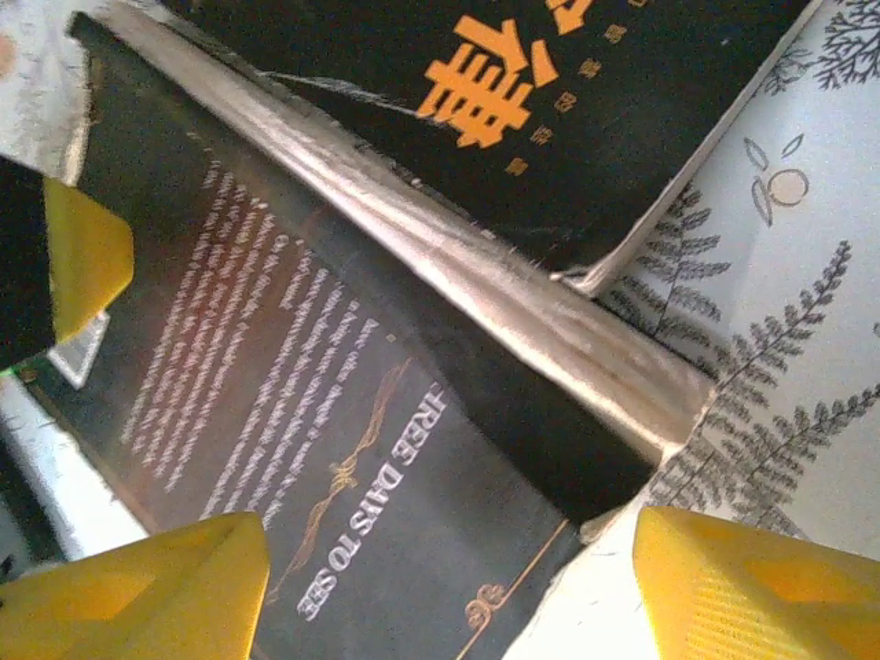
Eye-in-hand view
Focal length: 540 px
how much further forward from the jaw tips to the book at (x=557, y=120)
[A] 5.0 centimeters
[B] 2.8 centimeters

A

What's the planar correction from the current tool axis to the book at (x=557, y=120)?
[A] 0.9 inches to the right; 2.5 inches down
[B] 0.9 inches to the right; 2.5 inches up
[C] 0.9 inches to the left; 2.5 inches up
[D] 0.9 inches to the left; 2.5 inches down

B

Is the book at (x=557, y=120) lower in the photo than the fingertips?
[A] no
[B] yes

A

